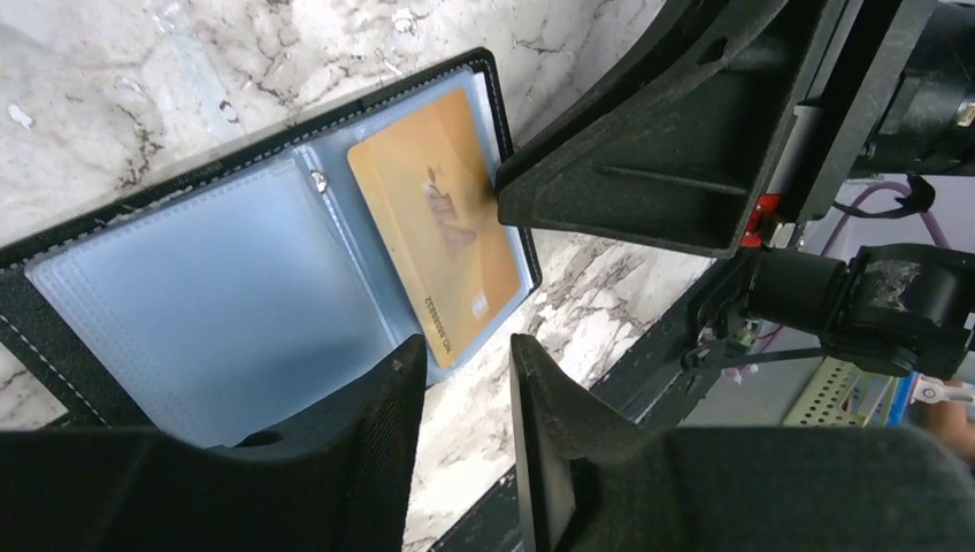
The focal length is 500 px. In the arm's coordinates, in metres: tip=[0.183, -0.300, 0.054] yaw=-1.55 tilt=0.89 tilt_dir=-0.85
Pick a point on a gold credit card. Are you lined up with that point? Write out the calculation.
Gold credit card: at (417, 163)
Going straight down, the gripper lands at: (411, 315)
Gap right in the image ≈ 0.008 m
Gap up in the image ≈ 0.050 m
Image right, in the arm's axes = (cos(yaw), sin(yaw)) = (cos(-1.55), sin(-1.55)) = (0.021, -1.000)
Image up, in the arm's axes = (-sin(yaw), cos(yaw)) = (1.000, 0.021)
Move = gap right × image right + gap up × image up = 0.008 × (0.021, -1.000) + 0.050 × (1.000, 0.021) = (0.050, -0.007) m
Target = tip + move = (0.183, -0.300) + (0.050, -0.007) = (0.233, -0.307) m
Distance to move = √(0.050² + (-0.007)²) = 0.050 m
Lined up (within 0.02 m)? 0.050 ≥ 0.02, so no
